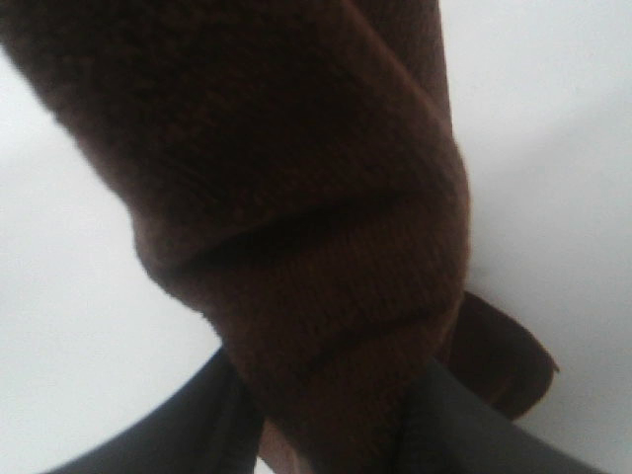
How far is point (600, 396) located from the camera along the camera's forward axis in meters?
0.171

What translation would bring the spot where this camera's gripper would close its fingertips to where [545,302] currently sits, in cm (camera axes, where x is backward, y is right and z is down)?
(-6.2, 8.4, -0.1)

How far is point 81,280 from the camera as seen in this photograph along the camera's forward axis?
220 mm

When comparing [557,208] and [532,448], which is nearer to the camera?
[532,448]

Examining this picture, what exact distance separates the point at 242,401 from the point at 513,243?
0.139 meters

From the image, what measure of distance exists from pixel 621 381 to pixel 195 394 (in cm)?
15.6

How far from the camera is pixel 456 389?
0.084 m

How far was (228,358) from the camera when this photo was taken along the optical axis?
3.61 inches

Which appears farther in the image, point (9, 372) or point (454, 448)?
point (9, 372)

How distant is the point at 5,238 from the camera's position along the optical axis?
0.232m

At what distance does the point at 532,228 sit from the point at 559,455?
13.8 centimetres

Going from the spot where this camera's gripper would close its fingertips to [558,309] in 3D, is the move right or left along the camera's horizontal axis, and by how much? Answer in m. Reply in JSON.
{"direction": "right", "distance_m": 0.088}

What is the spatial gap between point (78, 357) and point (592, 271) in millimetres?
207

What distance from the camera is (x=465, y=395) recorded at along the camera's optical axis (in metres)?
0.082

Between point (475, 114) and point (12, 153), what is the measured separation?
8.74 inches

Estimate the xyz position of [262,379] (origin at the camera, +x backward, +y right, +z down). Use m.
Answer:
(-0.089, -0.010, 0.029)

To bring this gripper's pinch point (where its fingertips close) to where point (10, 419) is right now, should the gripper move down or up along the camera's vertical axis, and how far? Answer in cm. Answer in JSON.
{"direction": "down", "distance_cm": 5.1}

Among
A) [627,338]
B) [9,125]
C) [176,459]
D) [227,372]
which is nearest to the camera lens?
[176,459]

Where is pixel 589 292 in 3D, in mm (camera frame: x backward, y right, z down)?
(-181, 99, 26)

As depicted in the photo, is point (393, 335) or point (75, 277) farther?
point (75, 277)

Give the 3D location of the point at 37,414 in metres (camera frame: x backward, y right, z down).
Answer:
(-0.204, -0.114, 0.080)

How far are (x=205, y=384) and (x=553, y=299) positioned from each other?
0.474ft

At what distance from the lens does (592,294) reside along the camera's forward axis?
180mm

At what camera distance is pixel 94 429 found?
0.199m

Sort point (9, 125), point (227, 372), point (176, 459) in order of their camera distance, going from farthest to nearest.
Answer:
point (9, 125) → point (227, 372) → point (176, 459)

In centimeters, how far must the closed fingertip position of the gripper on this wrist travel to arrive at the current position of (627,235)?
13.4

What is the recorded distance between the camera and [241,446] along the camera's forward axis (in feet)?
0.274
